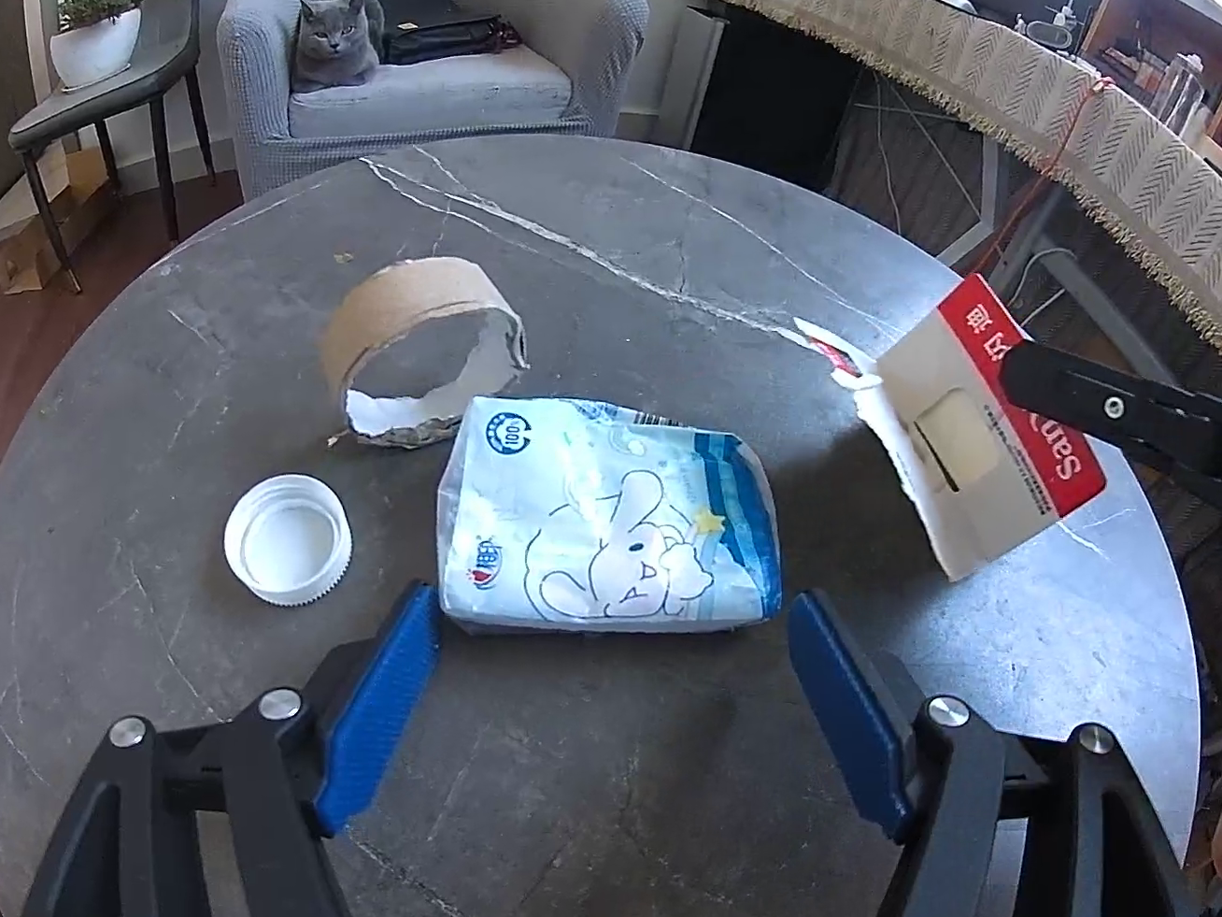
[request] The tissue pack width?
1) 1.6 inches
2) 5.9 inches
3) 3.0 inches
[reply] 3
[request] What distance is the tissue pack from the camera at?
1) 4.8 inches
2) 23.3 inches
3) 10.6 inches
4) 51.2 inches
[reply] 1
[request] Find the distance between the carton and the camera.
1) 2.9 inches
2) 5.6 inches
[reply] 2
